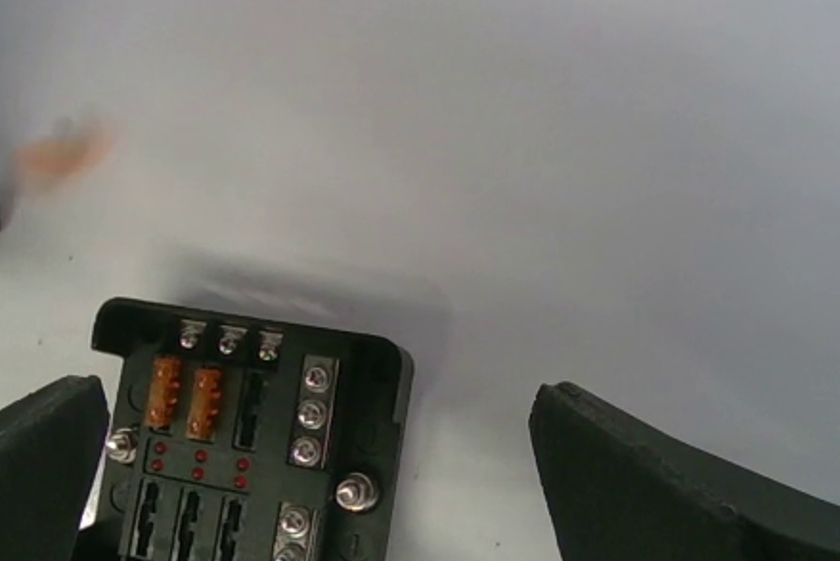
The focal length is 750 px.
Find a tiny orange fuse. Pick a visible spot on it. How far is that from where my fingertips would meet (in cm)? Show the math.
Where the fingertips would meet: at (304, 396), depth ~ 14.9 cm
Tiny orange fuse: at (205, 391), depth ~ 20.4 cm
Ahead = object depth - fingertip depth = 20.4 - 14.9 = 5.5 cm
Right of the fingertips ~ -2.9 cm
Down from the fingertips ~ 0.5 cm
Straight-line distance = sqrt(ahead**2 + right**2 + down**2) = sqrt(5.5**2 + (-2.9)**2 + 0.5**2) = 6.2 cm
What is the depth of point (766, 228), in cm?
20.5
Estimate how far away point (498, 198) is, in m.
0.22
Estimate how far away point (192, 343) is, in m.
0.21
